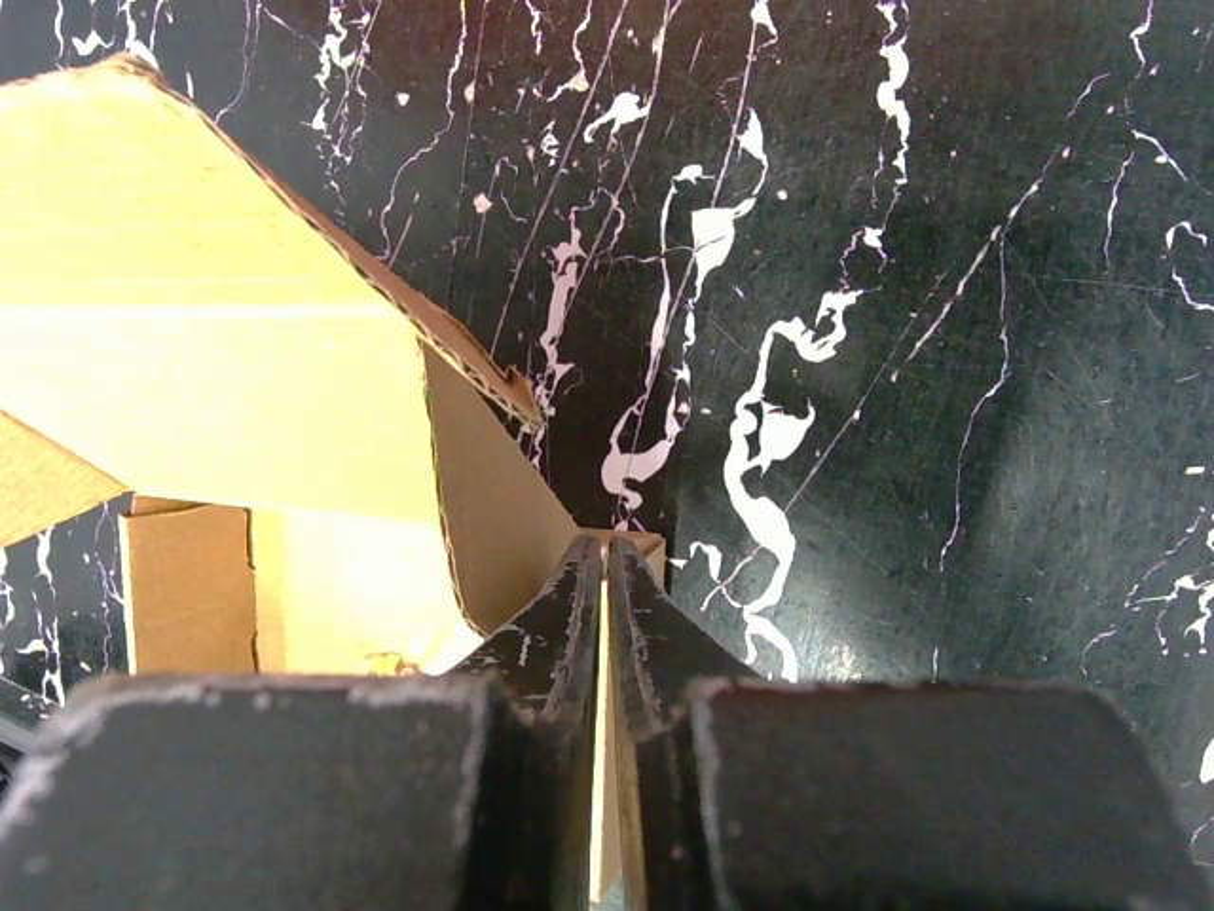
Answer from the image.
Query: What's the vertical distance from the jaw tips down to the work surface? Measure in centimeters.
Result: 8.6 cm
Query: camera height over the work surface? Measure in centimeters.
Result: 22.1 cm
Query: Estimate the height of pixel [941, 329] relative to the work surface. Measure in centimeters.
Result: 0.0 cm
